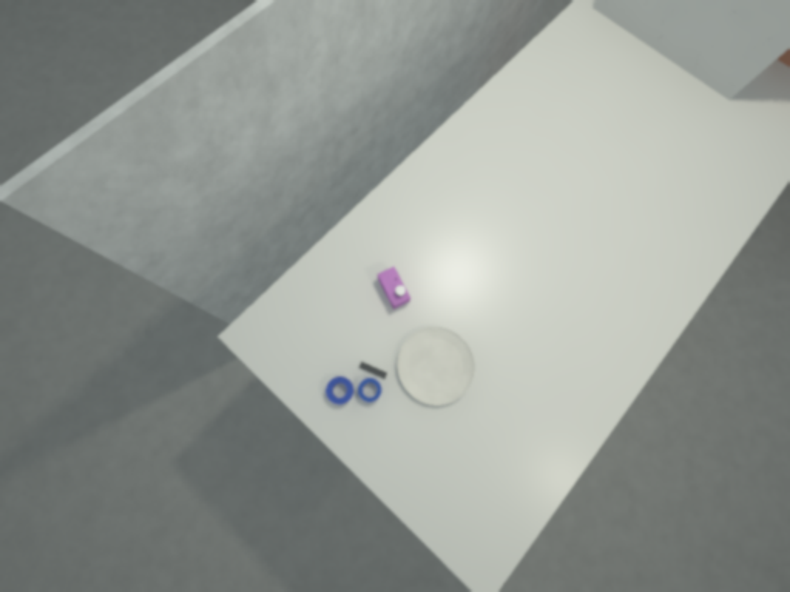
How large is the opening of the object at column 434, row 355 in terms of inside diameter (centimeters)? Approx. 17.8 cm.
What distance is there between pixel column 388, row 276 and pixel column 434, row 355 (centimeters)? Approx. 21.6 cm.
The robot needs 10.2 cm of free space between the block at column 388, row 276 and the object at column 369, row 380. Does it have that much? Yep.
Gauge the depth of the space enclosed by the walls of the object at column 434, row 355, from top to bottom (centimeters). Approx. 1.0 cm.
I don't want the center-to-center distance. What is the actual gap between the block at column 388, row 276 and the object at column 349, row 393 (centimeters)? Approx. 19.5 cm.
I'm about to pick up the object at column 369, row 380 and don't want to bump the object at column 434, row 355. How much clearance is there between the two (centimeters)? Approx. 4.5 cm.
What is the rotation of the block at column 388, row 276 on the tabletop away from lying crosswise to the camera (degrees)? Approx. 63°.
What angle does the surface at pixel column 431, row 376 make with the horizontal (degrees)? Approx. 0°.
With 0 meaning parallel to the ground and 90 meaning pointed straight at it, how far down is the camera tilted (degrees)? Approx. 75°.
